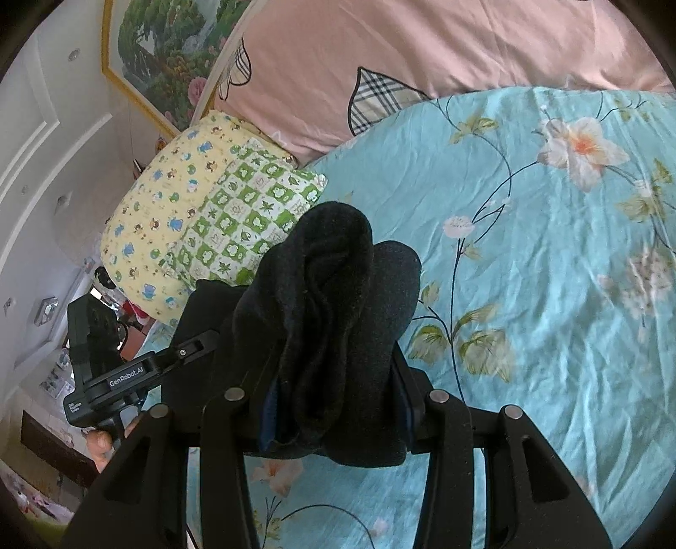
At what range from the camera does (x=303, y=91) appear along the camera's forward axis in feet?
1.28

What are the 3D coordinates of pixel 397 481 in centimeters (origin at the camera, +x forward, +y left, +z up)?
(12.8, -4.1, -13.3)

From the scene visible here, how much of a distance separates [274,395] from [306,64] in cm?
48.5

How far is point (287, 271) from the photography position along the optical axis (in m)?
0.11

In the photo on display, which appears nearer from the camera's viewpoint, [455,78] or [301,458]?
[301,458]

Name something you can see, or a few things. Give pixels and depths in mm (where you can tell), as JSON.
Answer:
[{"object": "pants", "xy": [338, 296], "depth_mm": 110}, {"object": "sheet", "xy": [549, 274], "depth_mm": 139}, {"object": "yellow cartoon pillow", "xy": [169, 203], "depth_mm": 502}, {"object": "framed painting", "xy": [165, 50]}]

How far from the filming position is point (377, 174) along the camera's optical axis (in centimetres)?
36.4

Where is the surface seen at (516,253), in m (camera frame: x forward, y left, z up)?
(0.166, -0.141, 0.019)

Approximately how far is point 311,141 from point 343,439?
21.82 inches

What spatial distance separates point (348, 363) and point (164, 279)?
557 millimetres

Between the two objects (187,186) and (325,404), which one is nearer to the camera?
(325,404)

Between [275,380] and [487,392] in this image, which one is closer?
[275,380]

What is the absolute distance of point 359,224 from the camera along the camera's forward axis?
0.393ft

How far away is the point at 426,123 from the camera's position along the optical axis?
0.31m

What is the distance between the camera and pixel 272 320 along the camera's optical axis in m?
0.12

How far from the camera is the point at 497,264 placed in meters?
0.17

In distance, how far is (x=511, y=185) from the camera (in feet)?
0.65

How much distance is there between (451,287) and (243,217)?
1.333ft
